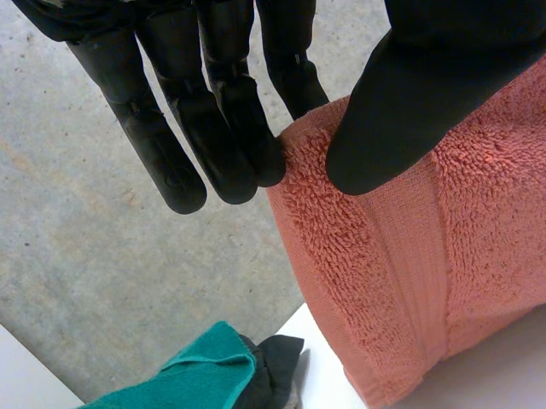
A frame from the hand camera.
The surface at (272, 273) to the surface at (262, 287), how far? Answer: Approximately 3.7 centimetres.
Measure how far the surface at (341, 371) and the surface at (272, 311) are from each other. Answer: Approximately 30.8 centimetres.
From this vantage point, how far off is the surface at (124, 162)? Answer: Approximately 67.2 centimetres.
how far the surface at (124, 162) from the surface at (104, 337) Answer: Approximately 34.5 centimetres.
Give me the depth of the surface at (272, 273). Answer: Approximately 70.7 centimetres.
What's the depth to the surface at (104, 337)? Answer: Approximately 63.8 centimetres.
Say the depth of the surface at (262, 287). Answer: Approximately 70.0 centimetres.
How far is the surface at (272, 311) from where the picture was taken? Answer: Approximately 70.0 centimetres.
